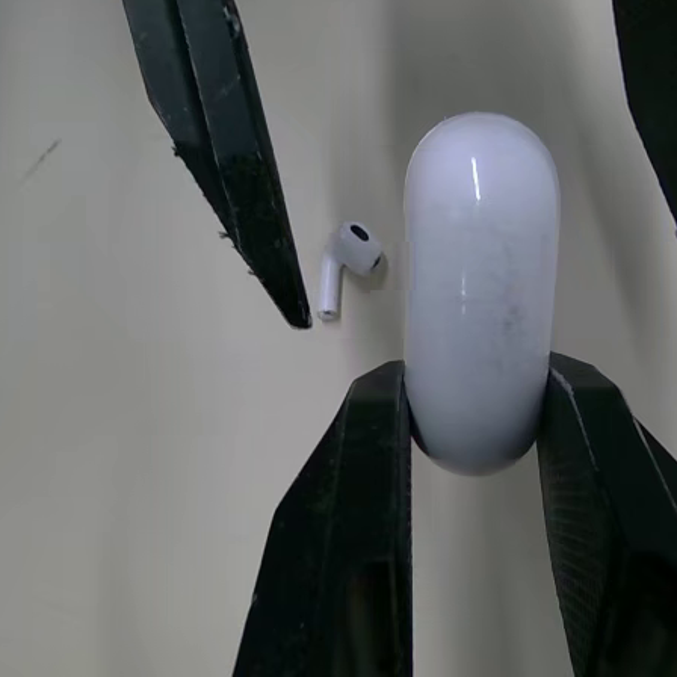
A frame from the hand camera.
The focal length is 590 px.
the earbud case near [478, 284] width (real): 2.0 cm.
longest side of the earbud case near [478, 284]: 5.0 cm.
